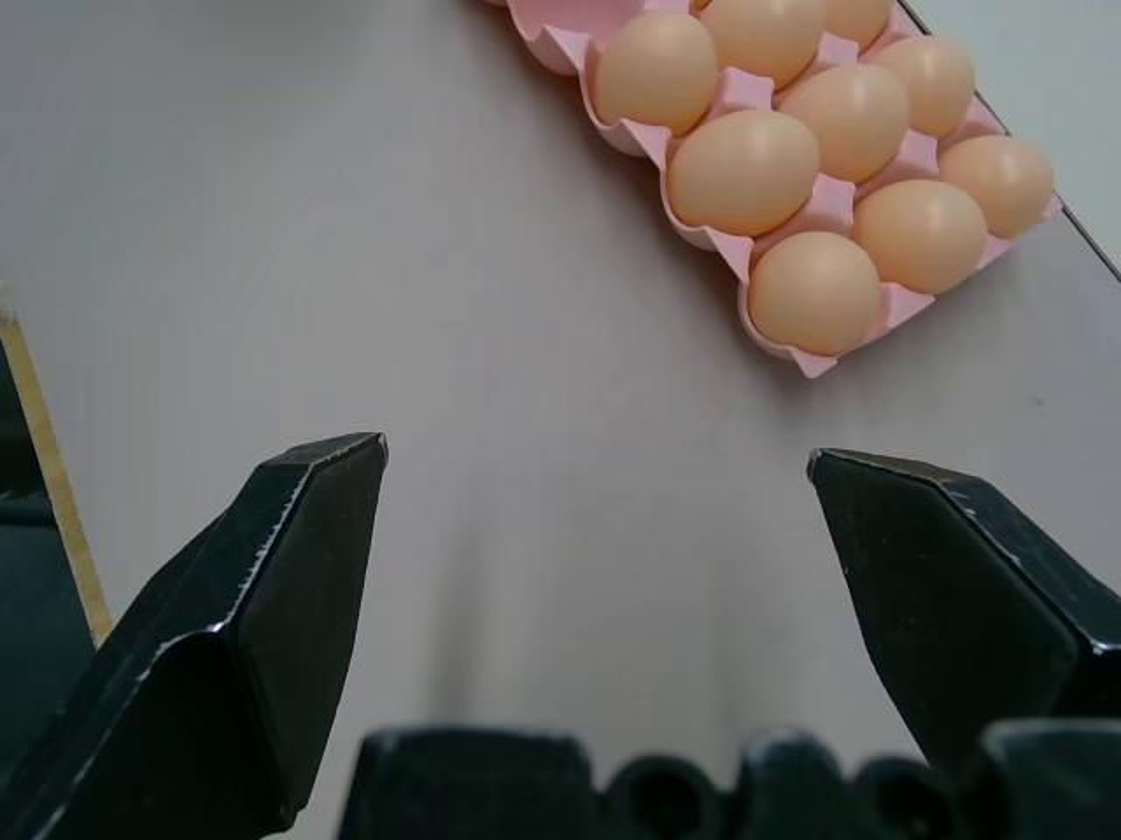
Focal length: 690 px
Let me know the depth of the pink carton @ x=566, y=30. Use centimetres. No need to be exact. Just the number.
25
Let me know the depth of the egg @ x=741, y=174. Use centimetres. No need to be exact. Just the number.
21
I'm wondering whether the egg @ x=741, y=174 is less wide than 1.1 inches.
no
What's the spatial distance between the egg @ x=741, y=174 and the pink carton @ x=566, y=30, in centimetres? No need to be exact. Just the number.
10
